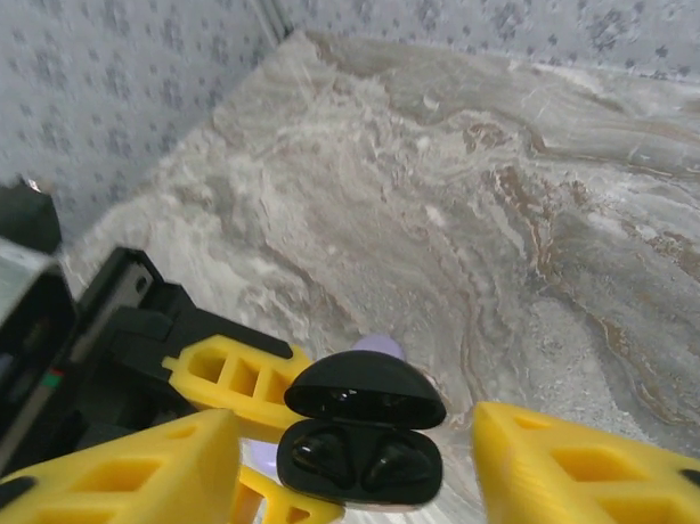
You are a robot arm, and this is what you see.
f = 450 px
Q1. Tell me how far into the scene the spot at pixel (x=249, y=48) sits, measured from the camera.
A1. 793 mm

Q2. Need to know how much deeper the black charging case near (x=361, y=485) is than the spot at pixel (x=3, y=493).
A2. 62 mm

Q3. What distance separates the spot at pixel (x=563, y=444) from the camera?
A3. 71 mm

